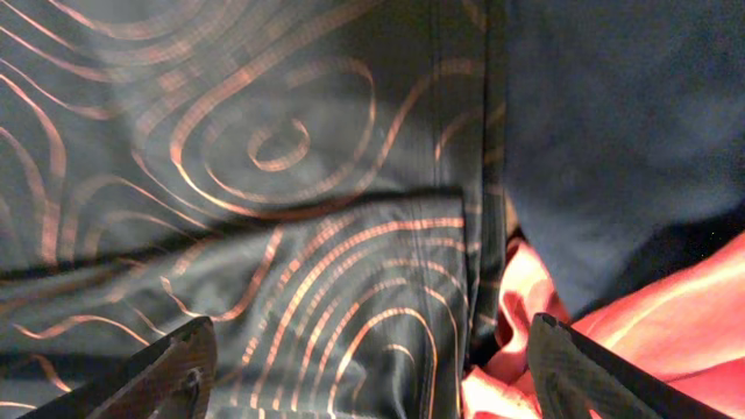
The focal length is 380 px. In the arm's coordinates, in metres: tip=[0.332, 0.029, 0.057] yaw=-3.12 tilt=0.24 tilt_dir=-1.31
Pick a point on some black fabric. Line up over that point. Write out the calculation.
Black fabric: pixel (624, 151)
Where the gripper would land: (379, 257)
Gap right in the image ~ 0.089 m
Gap up in the image ~ 0.047 m
Image right, in the arm's axes = (cos(yaw), sin(yaw)) = (cos(-3.12), sin(-3.12)) = (-1.000, -0.022)
Image up, in the arm's axes = (-sin(yaw), cos(yaw)) = (0.022, -1.000)
Move = gap right * image right + gap up * image up = 0.089 * (-1.000, -0.022) + 0.047 * (0.022, -1.000) = (-0.088, -0.049) m
Target = tip + move = (0.332, 0.029) + (-0.088, -0.049) = (0.244, -0.020) m
Length of the move = sqrt((-0.088)**2 + (-0.049)**2) = 0.101 m
Lined up already (within 0.02 m)? 0.101 >= 0.02, so no
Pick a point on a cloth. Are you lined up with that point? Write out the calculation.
Cloth: pixel (671, 327)
Where the gripper would land: (379, 257)
Gap right in the image ~ 0.098 m
Gap up in the image ~ -0.010 m
Image right, in the arm's axes = (cos(yaw), sin(yaw)) = (cos(-3.12), sin(-3.12)) = (-1.000, -0.022)
Image up, in the arm's axes = (-sin(yaw), cos(yaw)) = (0.022, -1.000)
Move = gap right * image right + gap up * image up = 0.098 * (-1.000, -0.022) + (-0.010) * (0.022, -1.000) = (-0.098, 0.008) m
Target = tip + move = (0.332, 0.029) + (-0.098, 0.008) = (0.234, 0.037) m
Length of the move = sqrt((-0.098)**2 + 0.008**2) = 0.098 m
Lined up (within 0.02 m)? 0.098 >= 0.02, so no
